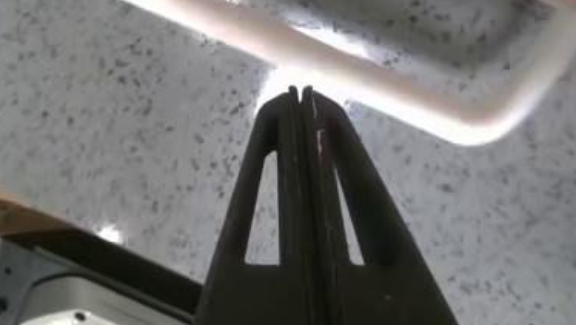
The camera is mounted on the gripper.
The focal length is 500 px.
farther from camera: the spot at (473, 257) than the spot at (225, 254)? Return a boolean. true
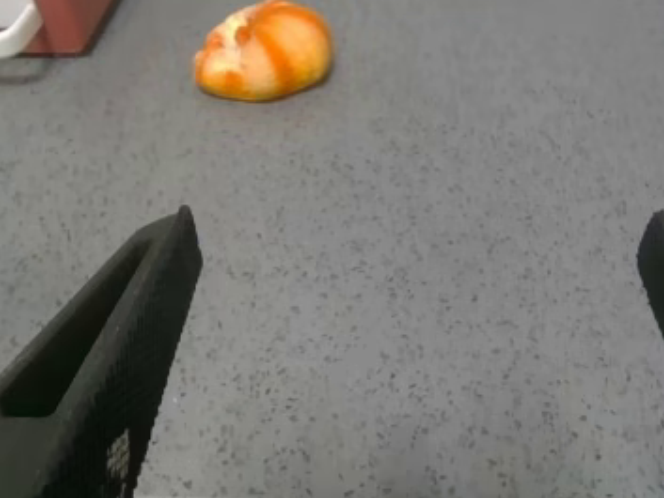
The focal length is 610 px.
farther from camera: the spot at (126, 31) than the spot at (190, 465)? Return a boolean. true
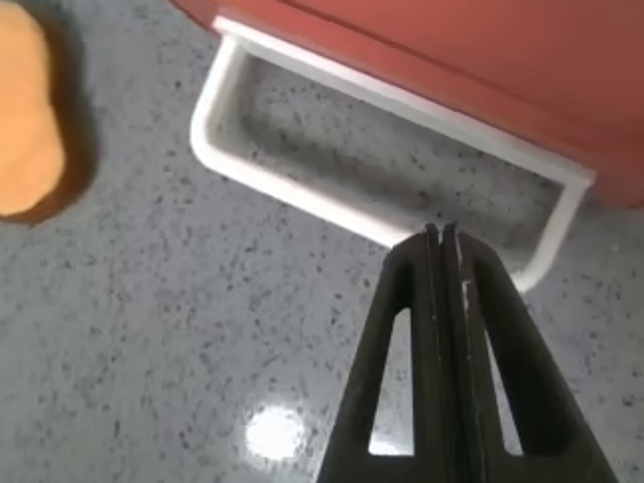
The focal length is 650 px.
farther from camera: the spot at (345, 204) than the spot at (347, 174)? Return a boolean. false
